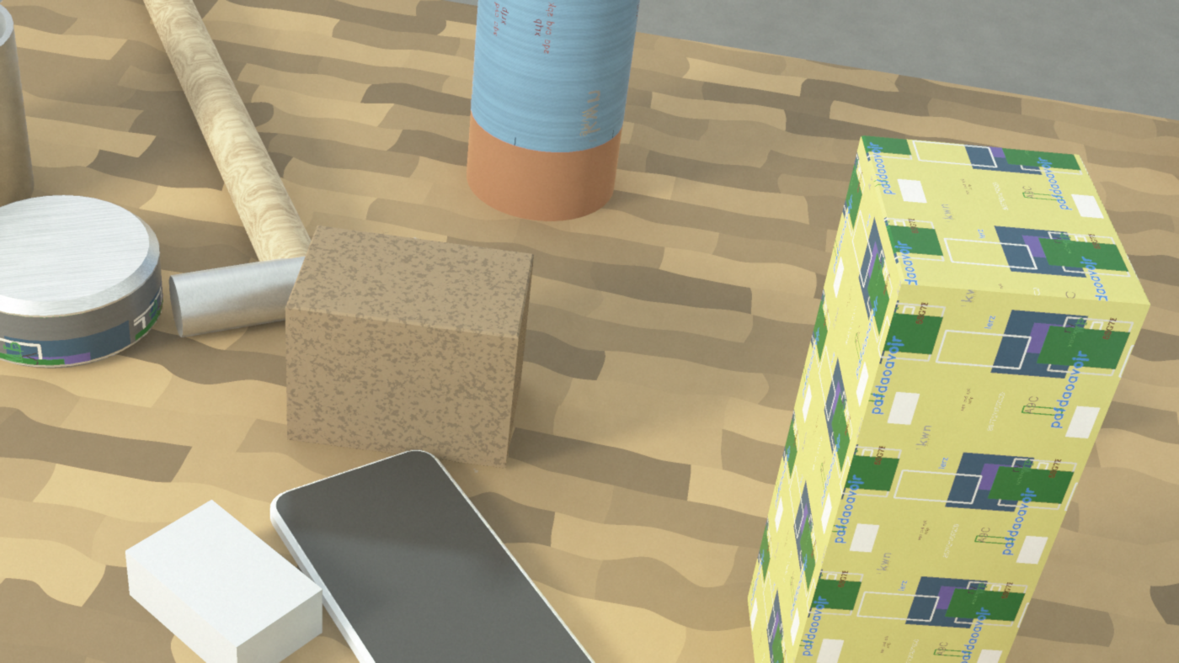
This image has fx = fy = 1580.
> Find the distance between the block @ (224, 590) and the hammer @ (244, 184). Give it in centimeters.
about 25.3 centimetres
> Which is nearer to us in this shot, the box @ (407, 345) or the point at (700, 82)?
the box @ (407, 345)
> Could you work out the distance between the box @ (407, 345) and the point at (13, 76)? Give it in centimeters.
about 24.7 centimetres
